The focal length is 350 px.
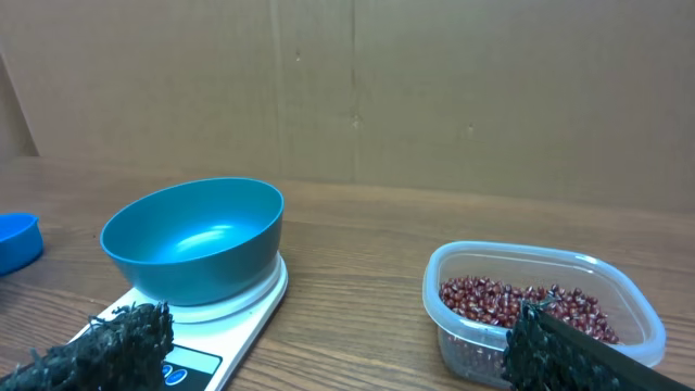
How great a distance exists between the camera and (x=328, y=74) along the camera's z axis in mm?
586

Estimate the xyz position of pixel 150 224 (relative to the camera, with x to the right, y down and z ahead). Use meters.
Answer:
(-0.210, 0.033, 0.379)

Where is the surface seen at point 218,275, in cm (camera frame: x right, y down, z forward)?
(-10.4, 6.7, 29.0)

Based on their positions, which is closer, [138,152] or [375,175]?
[375,175]

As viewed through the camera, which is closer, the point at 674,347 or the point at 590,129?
the point at 674,347

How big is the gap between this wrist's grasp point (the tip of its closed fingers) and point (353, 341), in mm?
247

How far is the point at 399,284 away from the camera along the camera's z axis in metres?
0.391

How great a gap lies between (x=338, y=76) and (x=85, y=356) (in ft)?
1.862

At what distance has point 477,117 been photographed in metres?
0.548

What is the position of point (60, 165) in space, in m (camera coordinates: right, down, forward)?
(-0.660, -0.065, 0.810)

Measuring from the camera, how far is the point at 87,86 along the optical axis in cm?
72.9

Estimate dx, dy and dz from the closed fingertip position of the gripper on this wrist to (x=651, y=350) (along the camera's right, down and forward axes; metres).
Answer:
(0.191, 0.063, 0.123)

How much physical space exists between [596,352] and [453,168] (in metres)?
0.546

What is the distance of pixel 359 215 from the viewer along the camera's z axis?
21.19 inches

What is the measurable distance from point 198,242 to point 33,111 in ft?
2.357

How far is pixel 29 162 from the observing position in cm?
83.5

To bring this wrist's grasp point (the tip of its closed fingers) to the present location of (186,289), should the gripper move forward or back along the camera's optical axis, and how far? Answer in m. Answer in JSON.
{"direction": "forward", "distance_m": 0.192}

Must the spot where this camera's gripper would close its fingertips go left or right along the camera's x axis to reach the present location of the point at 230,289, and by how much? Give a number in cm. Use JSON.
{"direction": "left", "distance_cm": 10.0}

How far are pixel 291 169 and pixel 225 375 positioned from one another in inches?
17.58

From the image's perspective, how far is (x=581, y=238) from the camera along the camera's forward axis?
0.461m

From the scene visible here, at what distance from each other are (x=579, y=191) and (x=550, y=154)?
7.7 centimetres

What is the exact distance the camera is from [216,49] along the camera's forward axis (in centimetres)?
62.1

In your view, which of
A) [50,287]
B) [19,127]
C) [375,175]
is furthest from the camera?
[19,127]

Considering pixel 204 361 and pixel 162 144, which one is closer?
pixel 204 361

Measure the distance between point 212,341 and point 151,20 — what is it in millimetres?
598

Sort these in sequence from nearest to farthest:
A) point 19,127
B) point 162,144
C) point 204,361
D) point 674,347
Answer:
point 204,361
point 674,347
point 162,144
point 19,127

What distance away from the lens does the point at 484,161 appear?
0.572 metres
